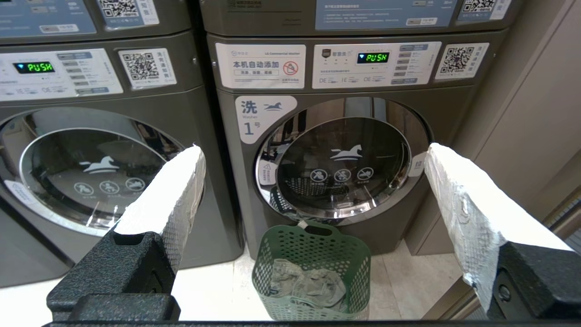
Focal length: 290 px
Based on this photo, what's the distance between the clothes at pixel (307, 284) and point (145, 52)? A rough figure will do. 96 cm
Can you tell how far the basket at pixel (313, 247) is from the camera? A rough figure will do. 115 cm
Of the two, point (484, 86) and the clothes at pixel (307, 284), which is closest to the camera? point (484, 86)
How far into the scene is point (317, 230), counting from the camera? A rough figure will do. 108 cm
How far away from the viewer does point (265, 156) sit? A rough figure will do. 84 cm
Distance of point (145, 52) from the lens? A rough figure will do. 63 cm
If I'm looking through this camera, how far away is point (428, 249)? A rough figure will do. 130 cm
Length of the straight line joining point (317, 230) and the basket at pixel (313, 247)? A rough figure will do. 10 cm
